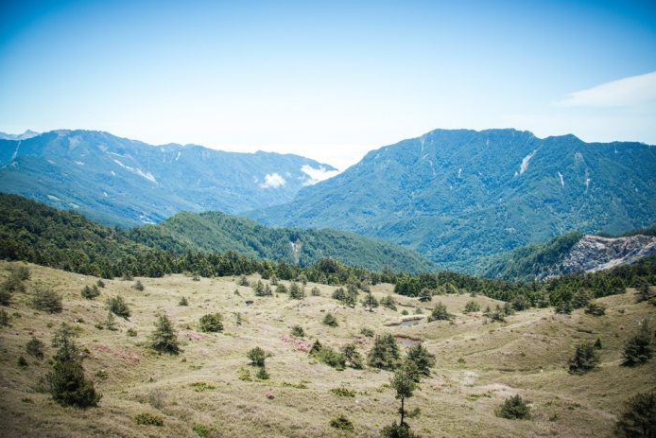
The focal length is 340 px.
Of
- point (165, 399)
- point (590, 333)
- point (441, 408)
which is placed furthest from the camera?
point (590, 333)

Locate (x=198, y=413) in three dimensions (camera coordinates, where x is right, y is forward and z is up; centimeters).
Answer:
(-1383, 3670, -2076)

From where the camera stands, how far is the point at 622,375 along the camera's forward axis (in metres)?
55.1

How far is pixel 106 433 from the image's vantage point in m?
29.4

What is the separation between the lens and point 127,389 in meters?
42.8

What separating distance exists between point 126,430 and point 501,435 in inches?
1568

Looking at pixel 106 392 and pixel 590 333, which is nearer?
pixel 106 392

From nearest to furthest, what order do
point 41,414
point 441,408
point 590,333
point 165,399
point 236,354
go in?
point 41,414 < point 165,399 < point 441,408 < point 236,354 < point 590,333

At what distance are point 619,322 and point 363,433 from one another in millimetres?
74903

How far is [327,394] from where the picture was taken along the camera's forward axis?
47.4 meters

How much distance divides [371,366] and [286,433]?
36172 millimetres

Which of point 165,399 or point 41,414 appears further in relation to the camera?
point 165,399

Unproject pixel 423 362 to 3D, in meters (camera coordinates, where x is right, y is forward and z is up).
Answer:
(18.86, 67.61, -28.35)

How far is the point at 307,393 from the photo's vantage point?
47178mm

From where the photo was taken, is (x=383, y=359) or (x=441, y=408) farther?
(x=383, y=359)

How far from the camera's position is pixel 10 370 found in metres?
38.2

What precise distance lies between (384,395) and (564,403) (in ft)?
82.9

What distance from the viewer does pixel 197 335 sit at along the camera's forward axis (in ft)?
229

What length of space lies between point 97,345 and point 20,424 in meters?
25.8

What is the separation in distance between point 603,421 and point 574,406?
4780mm

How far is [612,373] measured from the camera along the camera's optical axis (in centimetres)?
5713

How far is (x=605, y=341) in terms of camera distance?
241 ft

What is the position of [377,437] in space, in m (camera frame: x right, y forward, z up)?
(5.53, 38.35, -24.38)
